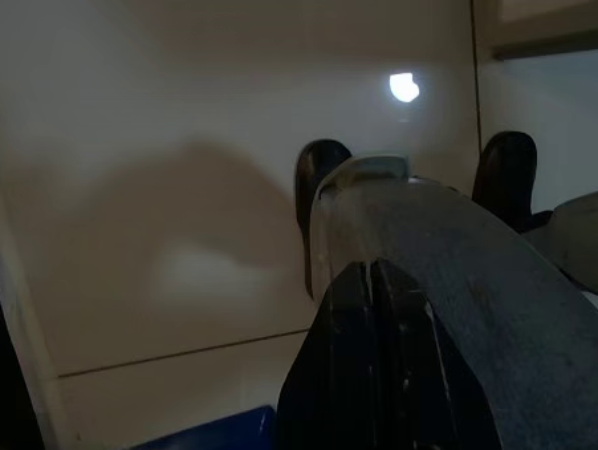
The segment joining the surface at (x=541, y=385) and the surface at (x=501, y=351) has a length of 0.010 metres.
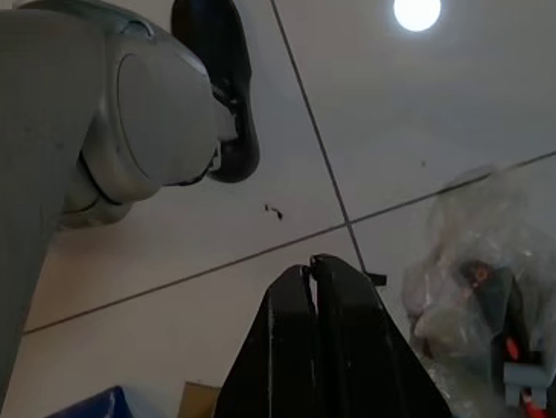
The segment joining the surface at (x=431, y=203) and the surface at (x=389, y=319) has a length of 0.571 metres.
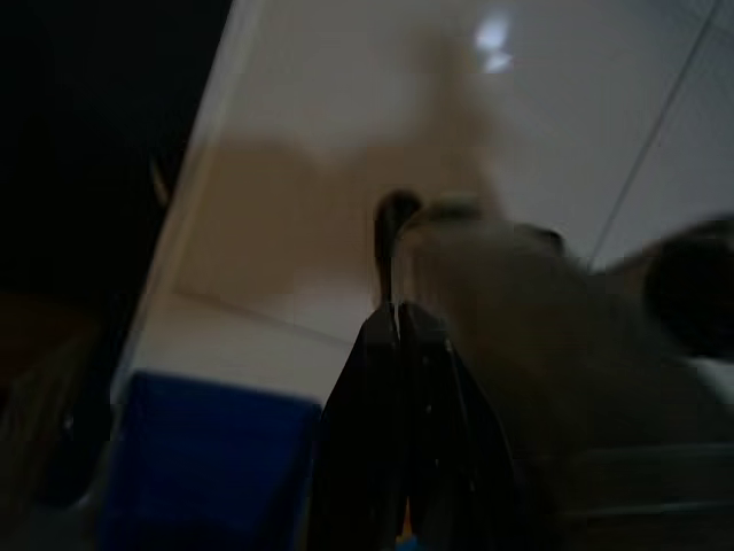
The segment joining the surface at (x=529, y=215) and the surface at (x=335, y=266) has a length of 0.288 metres.
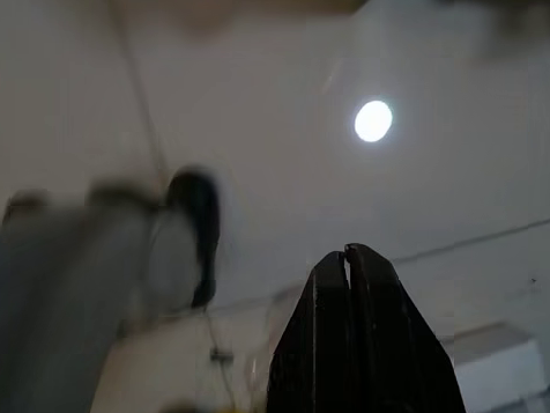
The segment joining the surface at (x=376, y=363) and the surface at (x=203, y=293) has a length of 0.583 metres.
